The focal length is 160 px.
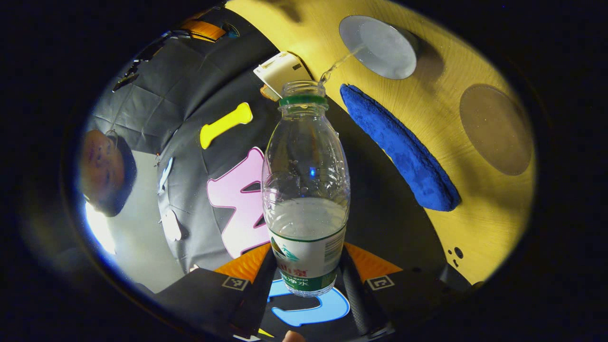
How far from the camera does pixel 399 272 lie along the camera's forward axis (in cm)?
6.2

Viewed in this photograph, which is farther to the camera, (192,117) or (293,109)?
(192,117)

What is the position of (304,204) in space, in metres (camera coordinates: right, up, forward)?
(0.000, -0.019, 0.083)

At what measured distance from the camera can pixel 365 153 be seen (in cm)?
37.4

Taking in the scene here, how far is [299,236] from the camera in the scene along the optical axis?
0.083 meters

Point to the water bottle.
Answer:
[306, 190]

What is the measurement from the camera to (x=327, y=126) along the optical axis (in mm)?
88

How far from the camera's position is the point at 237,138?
1.648 ft

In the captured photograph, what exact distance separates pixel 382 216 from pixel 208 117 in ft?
2.402

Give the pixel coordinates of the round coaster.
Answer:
(496,128)

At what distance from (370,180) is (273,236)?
0.332 metres

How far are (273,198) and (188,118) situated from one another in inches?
31.03

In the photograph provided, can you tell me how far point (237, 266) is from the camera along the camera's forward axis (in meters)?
0.084

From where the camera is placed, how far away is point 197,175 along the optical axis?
1.806 feet

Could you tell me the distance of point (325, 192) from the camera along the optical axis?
0.084 metres

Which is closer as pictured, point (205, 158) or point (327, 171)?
point (327, 171)

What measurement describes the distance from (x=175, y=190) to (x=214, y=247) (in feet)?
1.471

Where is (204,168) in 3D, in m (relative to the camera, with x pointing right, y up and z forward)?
(-0.410, 0.022, 0.536)

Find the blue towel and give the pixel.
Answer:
(399,147)

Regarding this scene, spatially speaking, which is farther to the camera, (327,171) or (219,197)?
(219,197)

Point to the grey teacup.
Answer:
[380,47]
